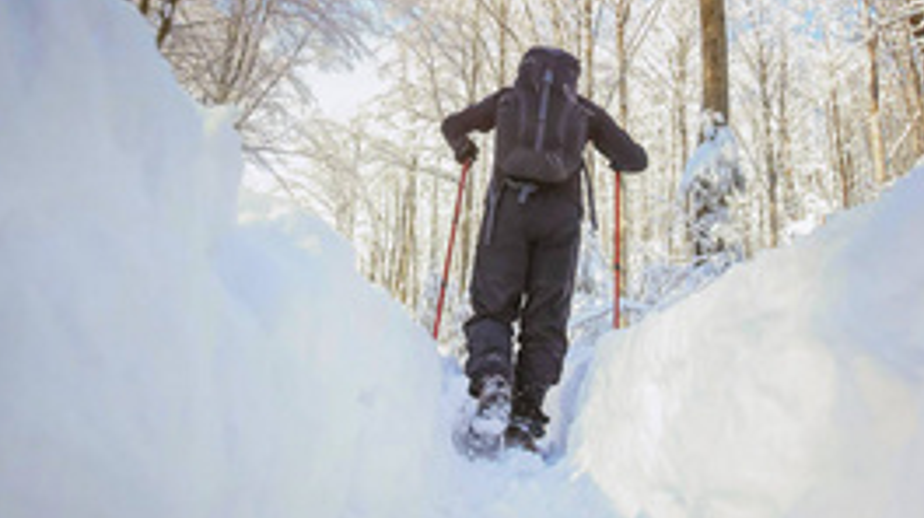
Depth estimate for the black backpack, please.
293 centimeters

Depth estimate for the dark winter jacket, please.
325 centimeters

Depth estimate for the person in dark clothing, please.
307 centimeters

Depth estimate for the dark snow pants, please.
300 centimeters

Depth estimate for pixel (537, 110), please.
296 centimeters

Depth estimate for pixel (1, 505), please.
96 centimeters

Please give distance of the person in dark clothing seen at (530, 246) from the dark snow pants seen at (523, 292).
20 centimeters

